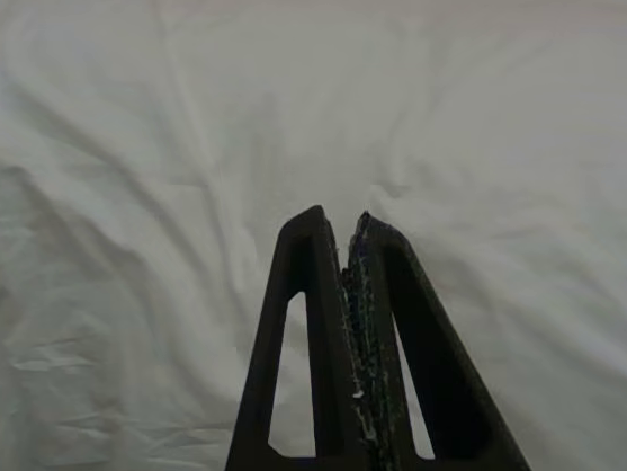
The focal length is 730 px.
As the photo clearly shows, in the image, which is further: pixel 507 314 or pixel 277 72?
pixel 277 72

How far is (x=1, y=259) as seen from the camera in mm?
471

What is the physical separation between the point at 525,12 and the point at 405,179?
0.222 m

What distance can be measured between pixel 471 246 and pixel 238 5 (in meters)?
0.260

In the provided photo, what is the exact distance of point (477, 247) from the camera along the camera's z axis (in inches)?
17.21

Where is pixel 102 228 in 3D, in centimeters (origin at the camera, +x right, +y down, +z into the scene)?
(-13.2, -0.4, 45.2)

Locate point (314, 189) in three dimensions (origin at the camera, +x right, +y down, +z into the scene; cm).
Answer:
(0.1, -2.8, 44.9)

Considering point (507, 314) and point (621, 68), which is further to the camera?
point (621, 68)

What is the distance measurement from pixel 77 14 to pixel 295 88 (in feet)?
0.565

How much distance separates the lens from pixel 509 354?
1.431 ft

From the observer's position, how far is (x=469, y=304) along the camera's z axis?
0.436 metres

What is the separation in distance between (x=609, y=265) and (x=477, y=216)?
8.3cm

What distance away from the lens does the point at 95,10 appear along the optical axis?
0.521 m

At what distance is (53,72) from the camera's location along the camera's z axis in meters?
0.479

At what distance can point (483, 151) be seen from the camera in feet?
1.506

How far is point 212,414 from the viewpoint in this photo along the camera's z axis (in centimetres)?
44.7

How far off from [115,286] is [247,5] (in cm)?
23.9

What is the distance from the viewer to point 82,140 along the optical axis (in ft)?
1.510

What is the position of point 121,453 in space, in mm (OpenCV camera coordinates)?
(-127, 144, 471)

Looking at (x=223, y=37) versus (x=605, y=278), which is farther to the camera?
(x=223, y=37)

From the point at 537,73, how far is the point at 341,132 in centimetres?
14.7
